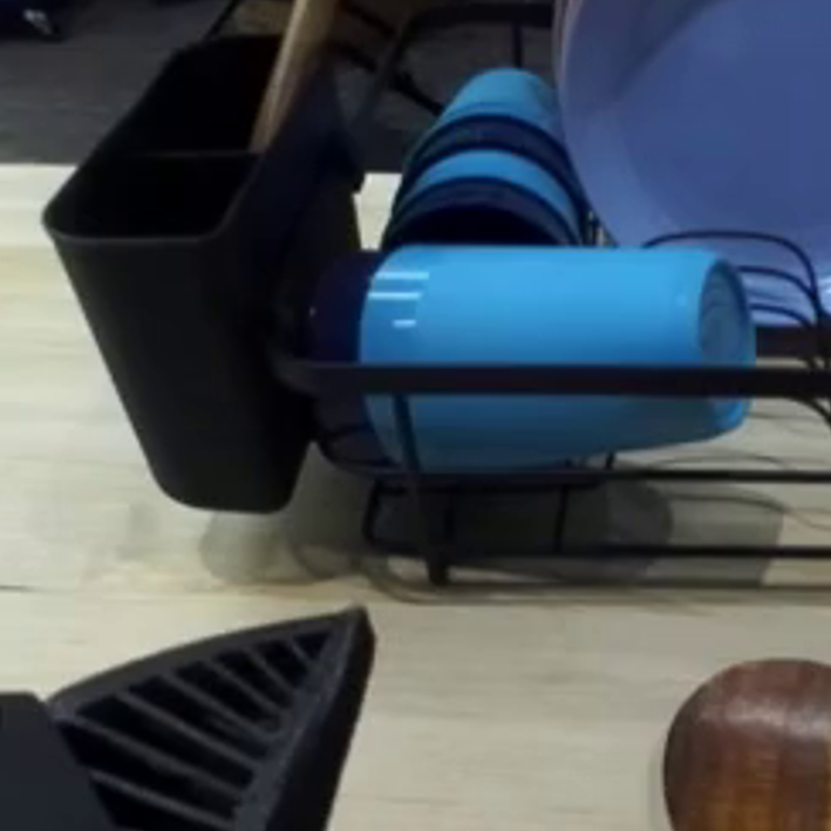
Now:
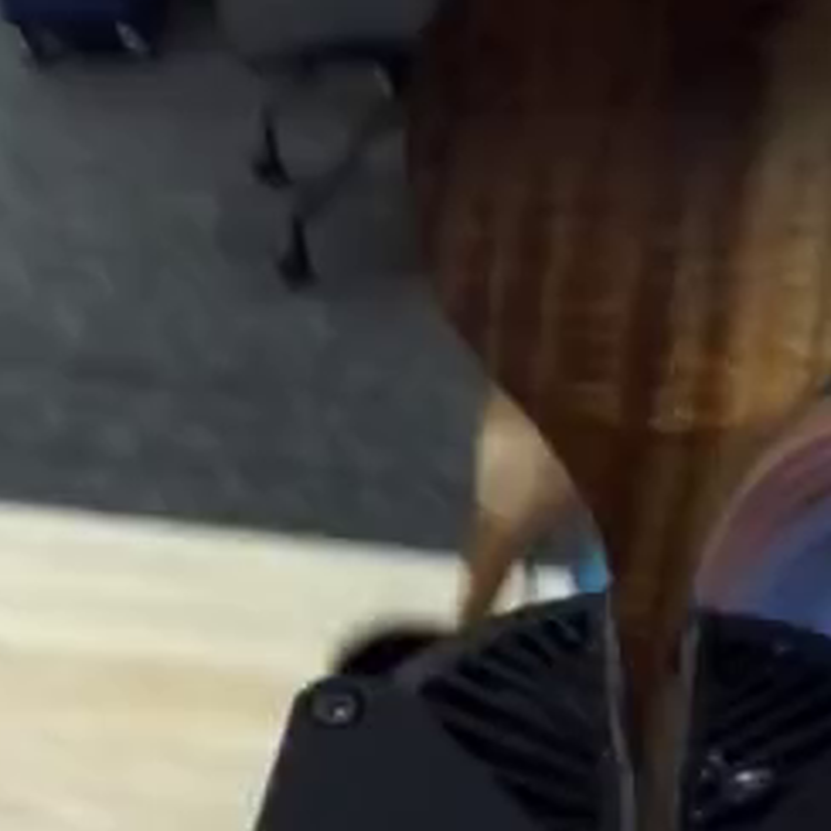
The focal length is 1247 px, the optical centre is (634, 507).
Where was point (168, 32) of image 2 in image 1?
[75, 13]
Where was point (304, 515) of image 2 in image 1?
hidden
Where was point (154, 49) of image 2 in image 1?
[62, 30]
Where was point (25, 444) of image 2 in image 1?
out of view
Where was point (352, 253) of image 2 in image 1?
hidden
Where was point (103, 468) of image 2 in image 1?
hidden
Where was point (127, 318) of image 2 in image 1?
hidden
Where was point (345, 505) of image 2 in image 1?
hidden
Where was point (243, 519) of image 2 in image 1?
hidden
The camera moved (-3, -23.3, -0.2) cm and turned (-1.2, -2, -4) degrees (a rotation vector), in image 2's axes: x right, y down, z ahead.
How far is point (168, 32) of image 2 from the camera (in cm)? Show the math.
Same point in image 1: (75, 13)
Lens distortion: small
With the camera's turn undone = (75, 13) rotated by (1.2, 2, 4) degrees = (158, -46)
Shift in y = -46 − 32 = -78 px
Pixels from centre = -46 − 507 = -553 px
Depth = (focal length × move down − pixels from centre × move ahead) ÷ shift = (1247 × (-23.3) − (-553) × (-0.2)) ÷ (-78) = (-29055.1 − 110.6) ÷ (-78) = -29165.7 ÷ (-78) = 373.9 cm
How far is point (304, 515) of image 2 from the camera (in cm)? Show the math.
Same point in image 1: hidden, so can't triangulate
Depth by eye ≈ 213.5 cm
